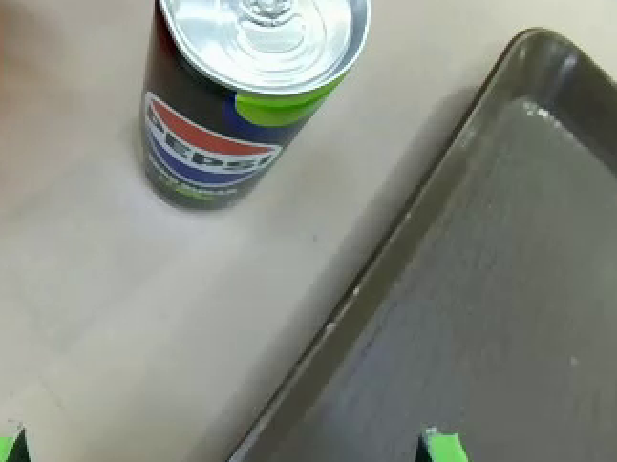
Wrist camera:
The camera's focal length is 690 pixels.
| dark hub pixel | Not in the image |
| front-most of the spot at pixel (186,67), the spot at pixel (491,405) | The spot at pixel (186,67) |
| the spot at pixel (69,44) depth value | 25.8 centimeters |
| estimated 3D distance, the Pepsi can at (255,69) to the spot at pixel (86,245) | 12.5 centimeters |
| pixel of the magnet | Not in view |
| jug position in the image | No jug visible |
